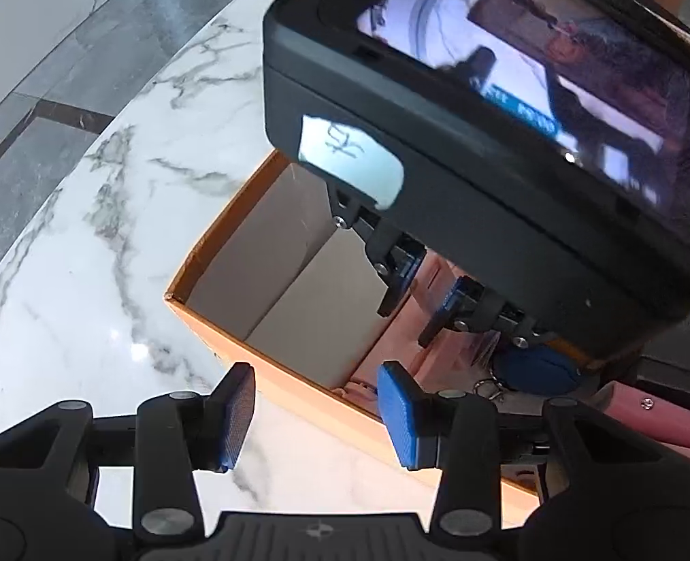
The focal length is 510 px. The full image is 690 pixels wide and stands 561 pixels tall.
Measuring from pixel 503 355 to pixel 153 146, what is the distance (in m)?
0.30

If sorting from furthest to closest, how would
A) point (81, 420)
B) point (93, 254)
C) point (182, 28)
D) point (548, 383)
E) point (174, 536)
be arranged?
point (182, 28), point (93, 254), point (548, 383), point (81, 420), point (174, 536)

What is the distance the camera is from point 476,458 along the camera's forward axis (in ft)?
0.26

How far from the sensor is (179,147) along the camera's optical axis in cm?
37.0

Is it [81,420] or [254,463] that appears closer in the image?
[81,420]

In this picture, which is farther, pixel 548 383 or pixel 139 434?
pixel 548 383

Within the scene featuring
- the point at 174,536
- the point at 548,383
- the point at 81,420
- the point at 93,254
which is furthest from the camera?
the point at 93,254

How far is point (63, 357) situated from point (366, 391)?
0.646 ft

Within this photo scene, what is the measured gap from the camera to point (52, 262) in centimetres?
33.6

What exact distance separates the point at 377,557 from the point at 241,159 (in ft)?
1.07

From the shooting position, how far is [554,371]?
24.2 cm

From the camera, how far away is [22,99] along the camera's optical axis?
125.8 centimetres

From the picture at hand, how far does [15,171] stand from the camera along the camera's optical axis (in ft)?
3.60

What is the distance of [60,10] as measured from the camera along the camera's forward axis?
128.5cm

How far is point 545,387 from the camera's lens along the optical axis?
0.24m

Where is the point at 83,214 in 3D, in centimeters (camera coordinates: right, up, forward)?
(-20.0, 4.9, 35.4)

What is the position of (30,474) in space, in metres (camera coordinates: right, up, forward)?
(-0.047, -0.030, 0.064)

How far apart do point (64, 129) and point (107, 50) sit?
31.6 cm

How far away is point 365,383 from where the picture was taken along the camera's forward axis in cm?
25.6

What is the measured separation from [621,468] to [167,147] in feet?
1.24

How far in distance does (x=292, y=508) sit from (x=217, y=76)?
1.139 feet

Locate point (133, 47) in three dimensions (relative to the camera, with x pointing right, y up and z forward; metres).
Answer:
(-0.595, 0.656, 1.251)

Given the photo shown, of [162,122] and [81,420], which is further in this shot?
[162,122]
